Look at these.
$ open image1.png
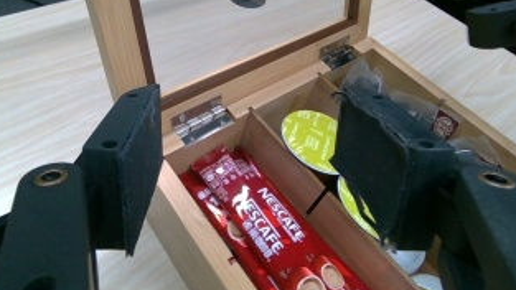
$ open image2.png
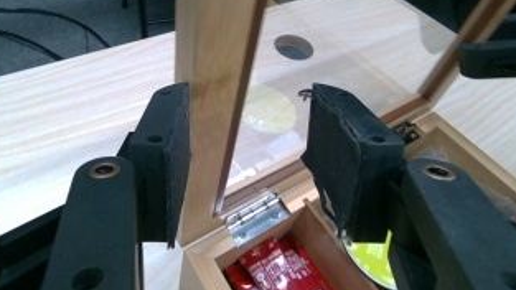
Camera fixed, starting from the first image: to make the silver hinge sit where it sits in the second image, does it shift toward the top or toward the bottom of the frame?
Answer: Toward the bottom
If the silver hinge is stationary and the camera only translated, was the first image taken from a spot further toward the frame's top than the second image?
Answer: No
